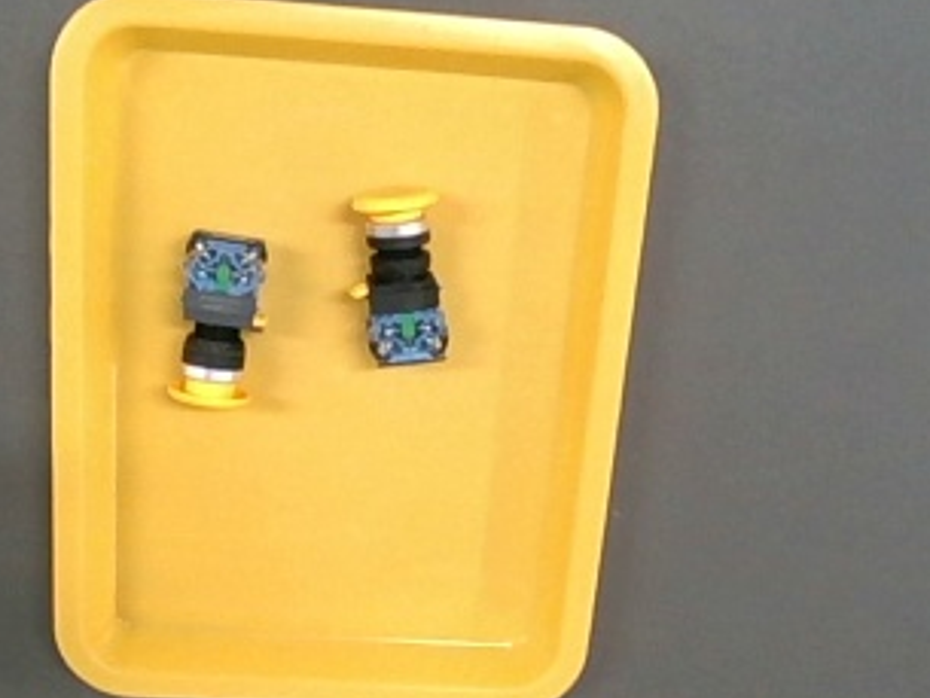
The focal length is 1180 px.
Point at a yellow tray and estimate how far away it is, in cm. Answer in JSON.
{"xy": [376, 537], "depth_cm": 60.2}
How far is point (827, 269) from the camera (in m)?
0.573
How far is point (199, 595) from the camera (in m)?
0.606
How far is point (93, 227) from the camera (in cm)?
53.1
